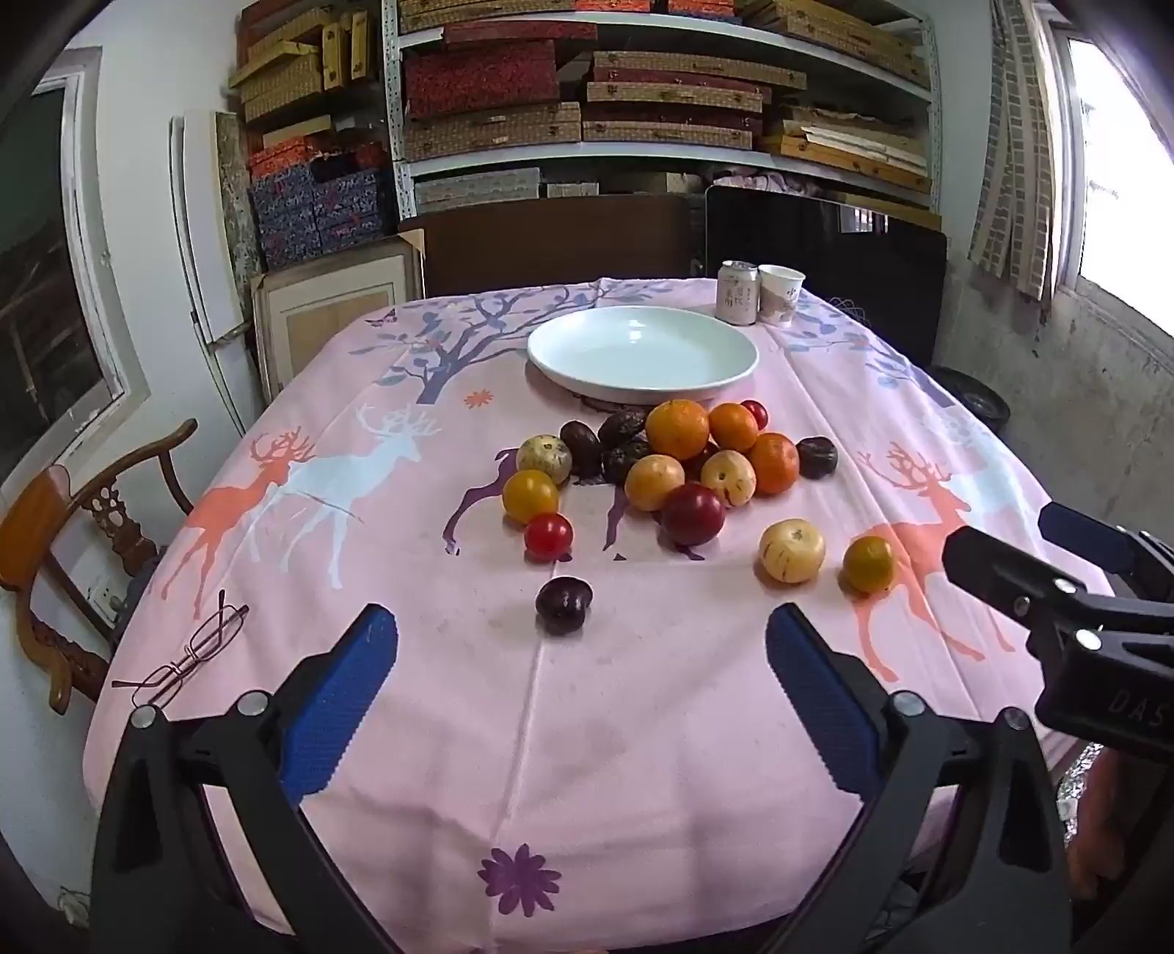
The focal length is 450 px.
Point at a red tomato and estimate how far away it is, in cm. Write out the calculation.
Pixel: (548, 538)
Opposite edges: (524, 537), (572, 537)
Span in pixels = 572 − 524 = 48 px
Actual span ≈ 3.0 cm
Distance from the camera = focal length × actual span ÷ span in pixels = 450 × 3.0 ÷ 48 = 28.1 cm
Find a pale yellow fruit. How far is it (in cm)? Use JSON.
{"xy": [792, 551], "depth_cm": 24.4}
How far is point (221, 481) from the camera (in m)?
0.35
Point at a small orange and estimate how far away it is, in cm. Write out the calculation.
Pixel: (679, 425)
Opposite edges: (647, 418), (708, 438)
Span in pixels = √((708 − 647)² + (438 − 418)²) = 64 px
Actual span ≈ 4.6 cm
Distance from the camera = focal length × actual span ÷ span in pixels = 450 × 4.6 ÷ 64 = 32.3 cm
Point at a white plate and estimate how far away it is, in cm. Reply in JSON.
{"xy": [625, 352], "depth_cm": 52.5}
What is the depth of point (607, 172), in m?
1.23
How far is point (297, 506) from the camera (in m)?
0.32
